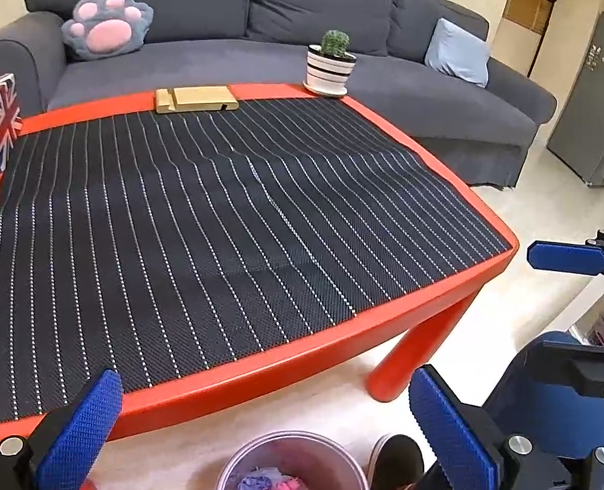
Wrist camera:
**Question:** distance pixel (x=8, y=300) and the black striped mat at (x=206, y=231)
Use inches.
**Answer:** 7.4 inches

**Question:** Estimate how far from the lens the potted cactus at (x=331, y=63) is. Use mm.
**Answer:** 586 millimetres

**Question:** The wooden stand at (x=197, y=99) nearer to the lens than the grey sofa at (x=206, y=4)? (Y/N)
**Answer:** Y

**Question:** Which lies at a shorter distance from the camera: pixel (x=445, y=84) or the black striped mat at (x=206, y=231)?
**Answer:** the black striped mat at (x=206, y=231)

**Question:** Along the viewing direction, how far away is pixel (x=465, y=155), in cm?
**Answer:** 136.2 centimetres

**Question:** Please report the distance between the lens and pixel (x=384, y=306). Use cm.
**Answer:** 28.6 centimetres

